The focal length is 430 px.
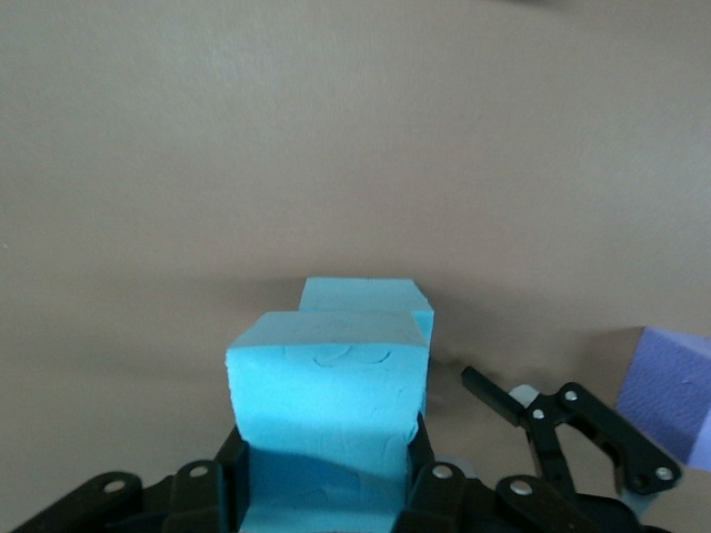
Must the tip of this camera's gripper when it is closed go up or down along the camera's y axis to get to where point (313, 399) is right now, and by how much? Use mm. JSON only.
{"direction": "up", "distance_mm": 26}

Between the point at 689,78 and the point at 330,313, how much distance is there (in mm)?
250

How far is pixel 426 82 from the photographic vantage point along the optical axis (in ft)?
0.775

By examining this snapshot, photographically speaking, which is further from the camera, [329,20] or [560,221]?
[560,221]

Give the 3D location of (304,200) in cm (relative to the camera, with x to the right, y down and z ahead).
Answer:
(-3.1, -4.1, 24.6)

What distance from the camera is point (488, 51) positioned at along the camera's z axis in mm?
234

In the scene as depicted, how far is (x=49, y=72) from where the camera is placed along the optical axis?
224mm

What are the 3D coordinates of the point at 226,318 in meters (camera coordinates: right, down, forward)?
(-0.080, 0.028, 0.258)

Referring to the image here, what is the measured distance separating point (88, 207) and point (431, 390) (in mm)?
232

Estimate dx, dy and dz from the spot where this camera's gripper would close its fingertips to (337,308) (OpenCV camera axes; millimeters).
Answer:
(0, -45, 38)

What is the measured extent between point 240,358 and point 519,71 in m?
0.217

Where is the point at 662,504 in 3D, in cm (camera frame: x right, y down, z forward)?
(21.9, 16.8, 30.8)

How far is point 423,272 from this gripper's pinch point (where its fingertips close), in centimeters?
12.4

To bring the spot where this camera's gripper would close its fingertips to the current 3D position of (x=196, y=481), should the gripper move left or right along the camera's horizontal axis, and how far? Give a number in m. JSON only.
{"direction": "left", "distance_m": 0.032}

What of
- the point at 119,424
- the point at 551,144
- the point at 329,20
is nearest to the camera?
the point at 329,20

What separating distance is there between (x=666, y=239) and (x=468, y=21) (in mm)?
178

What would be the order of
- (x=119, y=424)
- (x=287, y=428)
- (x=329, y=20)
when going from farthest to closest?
1. (x=119, y=424)
2. (x=329, y=20)
3. (x=287, y=428)

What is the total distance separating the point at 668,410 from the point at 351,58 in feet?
0.897

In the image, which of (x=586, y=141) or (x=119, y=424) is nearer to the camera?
(x=586, y=141)

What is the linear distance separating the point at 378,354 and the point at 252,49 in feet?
0.617

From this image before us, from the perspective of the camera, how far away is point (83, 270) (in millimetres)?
247

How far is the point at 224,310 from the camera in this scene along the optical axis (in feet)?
0.845

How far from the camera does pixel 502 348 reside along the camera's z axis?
27.4 cm

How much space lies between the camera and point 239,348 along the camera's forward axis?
0.119 m

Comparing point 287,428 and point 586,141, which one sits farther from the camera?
point 586,141

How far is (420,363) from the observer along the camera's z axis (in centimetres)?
12.1

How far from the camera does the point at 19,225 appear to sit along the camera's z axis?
0.240 meters
